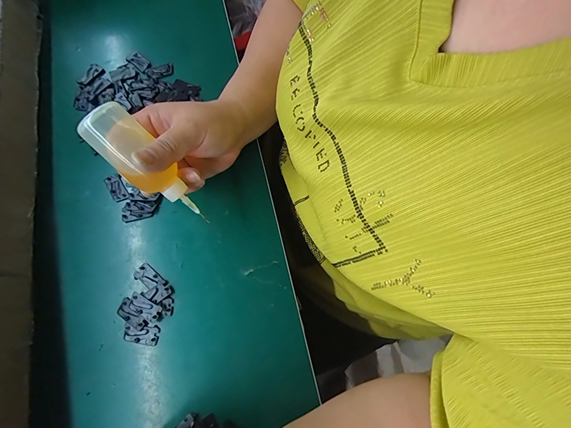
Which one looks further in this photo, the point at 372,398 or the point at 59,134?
the point at 59,134

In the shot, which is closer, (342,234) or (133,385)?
(342,234)

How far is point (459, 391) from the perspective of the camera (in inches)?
7.01

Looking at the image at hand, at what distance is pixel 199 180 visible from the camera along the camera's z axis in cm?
27.2

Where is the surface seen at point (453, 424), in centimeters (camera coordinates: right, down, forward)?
(10.6, 13.3, 18.4)

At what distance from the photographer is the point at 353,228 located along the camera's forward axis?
8.23 inches

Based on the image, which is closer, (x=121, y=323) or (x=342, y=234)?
(x=342, y=234)

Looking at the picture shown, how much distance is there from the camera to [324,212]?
0.764 ft

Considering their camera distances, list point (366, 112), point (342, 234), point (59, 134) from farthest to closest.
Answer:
point (59, 134)
point (342, 234)
point (366, 112)

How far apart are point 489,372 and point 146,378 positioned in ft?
0.917

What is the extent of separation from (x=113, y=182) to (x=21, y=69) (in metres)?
0.178

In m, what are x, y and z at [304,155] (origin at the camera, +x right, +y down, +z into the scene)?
(0.016, -0.049, 0.249)

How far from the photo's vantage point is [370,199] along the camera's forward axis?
193 millimetres

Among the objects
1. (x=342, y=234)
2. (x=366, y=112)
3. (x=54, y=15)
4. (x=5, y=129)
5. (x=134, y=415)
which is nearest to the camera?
(x=366, y=112)

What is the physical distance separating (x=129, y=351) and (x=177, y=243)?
11.2cm

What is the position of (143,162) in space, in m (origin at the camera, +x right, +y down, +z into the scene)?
(-0.105, -0.039, 0.217)

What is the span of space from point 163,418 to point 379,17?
1.202 ft

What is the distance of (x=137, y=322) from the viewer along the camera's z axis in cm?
28.7

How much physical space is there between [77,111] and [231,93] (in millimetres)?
209

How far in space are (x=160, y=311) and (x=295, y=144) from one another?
0.208 m

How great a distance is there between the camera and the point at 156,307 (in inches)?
11.36

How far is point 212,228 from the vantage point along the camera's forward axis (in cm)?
32.4

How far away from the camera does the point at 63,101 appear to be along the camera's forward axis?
1.157 ft
